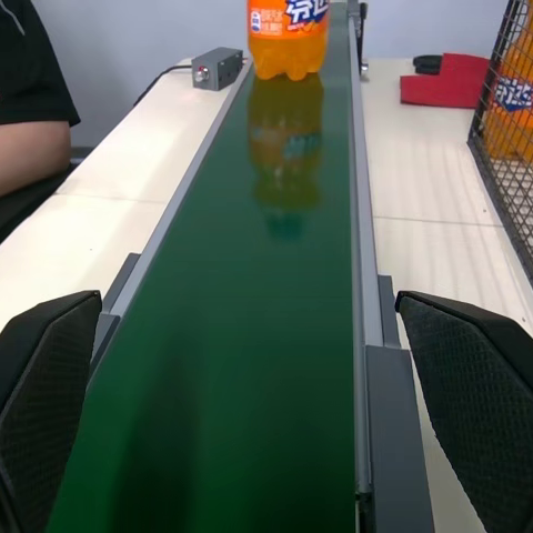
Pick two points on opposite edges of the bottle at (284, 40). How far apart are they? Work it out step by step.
Actual size ≈ 6.0 cm
Edge pixels: (248, 40), (327, 40)
Apparent size = 327 - 248 = 79 px
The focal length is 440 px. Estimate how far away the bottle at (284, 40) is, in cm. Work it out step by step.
Distance from the camera = focal length * actual size / apparent size = 440 * 6.0 / 79 = 33.4 cm
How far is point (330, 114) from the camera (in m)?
0.279
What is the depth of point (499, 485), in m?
0.066
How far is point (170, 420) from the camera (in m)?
0.123
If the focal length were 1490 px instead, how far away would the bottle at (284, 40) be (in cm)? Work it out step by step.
Distance from the camera = focal length * actual size / apparent size = 1490 * 6.0 / 79 = 113.2 cm
